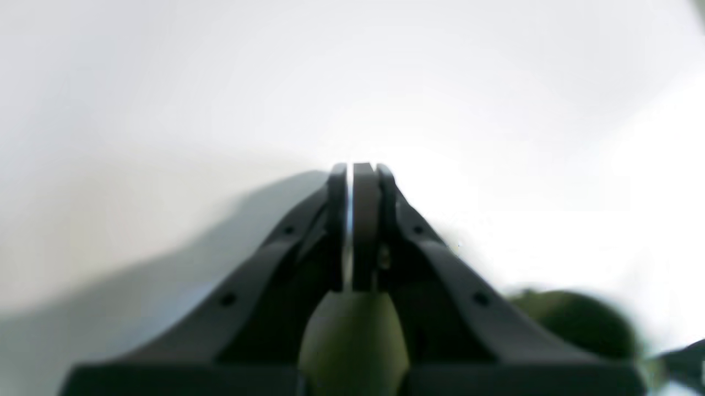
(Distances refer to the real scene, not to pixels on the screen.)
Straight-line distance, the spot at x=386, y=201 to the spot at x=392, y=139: three centimetres.
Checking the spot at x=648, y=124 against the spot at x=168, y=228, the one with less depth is the spot at x=168, y=228.
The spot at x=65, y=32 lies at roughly nine centimetres from the camera.
